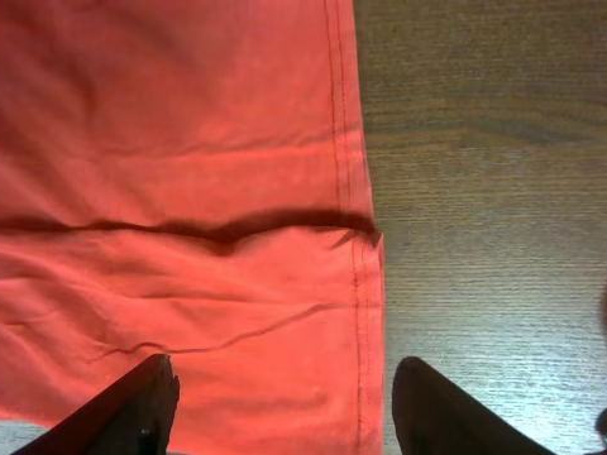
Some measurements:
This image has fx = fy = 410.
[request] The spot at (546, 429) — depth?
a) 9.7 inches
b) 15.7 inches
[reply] a) 9.7 inches
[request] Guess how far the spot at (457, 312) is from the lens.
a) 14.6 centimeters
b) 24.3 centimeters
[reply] b) 24.3 centimeters
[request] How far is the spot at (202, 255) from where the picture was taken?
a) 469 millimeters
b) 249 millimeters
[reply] b) 249 millimeters
